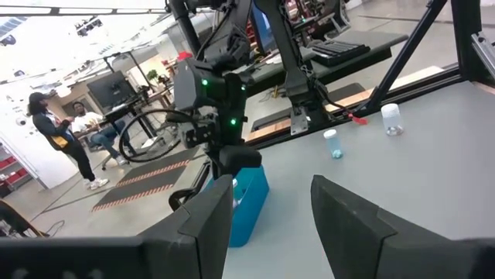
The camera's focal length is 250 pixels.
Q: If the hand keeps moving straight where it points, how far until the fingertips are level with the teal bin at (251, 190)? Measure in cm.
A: 34.7
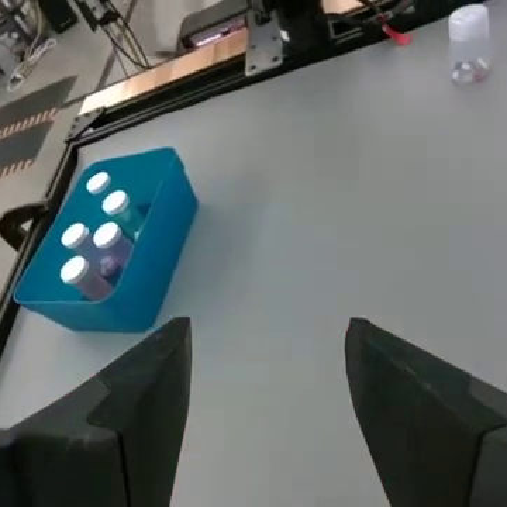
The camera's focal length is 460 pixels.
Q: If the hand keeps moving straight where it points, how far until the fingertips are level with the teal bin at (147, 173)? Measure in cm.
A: 40.0
